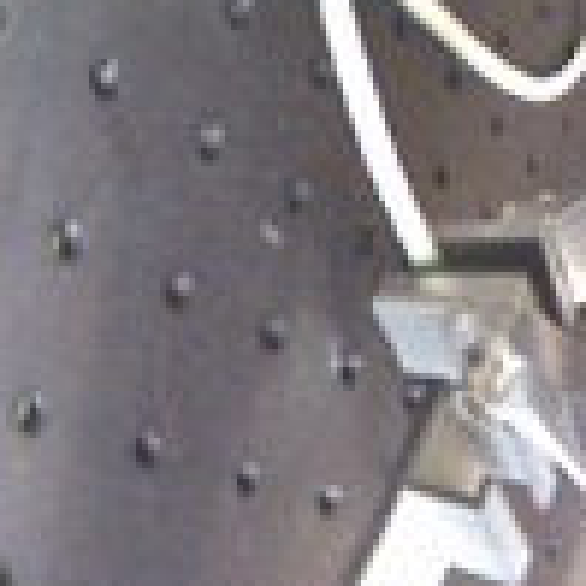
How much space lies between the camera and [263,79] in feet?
0.446

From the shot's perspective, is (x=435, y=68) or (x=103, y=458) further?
(x=435, y=68)

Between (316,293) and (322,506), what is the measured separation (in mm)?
39

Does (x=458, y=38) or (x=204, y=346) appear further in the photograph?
(x=458, y=38)

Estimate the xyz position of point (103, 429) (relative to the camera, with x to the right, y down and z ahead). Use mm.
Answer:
(-35, 19, 112)

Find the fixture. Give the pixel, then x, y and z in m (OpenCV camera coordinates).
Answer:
(446, 535), at (0.042, 0.050, 0.162)

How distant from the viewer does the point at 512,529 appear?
149mm

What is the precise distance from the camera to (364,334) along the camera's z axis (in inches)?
6.09

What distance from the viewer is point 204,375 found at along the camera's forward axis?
0.126 m

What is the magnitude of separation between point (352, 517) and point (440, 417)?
3.5 cm

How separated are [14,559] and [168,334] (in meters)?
0.044

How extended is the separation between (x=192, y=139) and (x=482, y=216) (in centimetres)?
10.2

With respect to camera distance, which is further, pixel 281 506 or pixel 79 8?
pixel 281 506

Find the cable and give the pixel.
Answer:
[381, 168]

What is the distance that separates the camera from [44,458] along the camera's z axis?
105 millimetres

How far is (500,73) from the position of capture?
7.59 inches

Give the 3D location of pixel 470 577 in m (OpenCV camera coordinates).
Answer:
(0.057, 0.067, 0.184)

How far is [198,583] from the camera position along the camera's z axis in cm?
12.4

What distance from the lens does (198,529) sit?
12.4cm
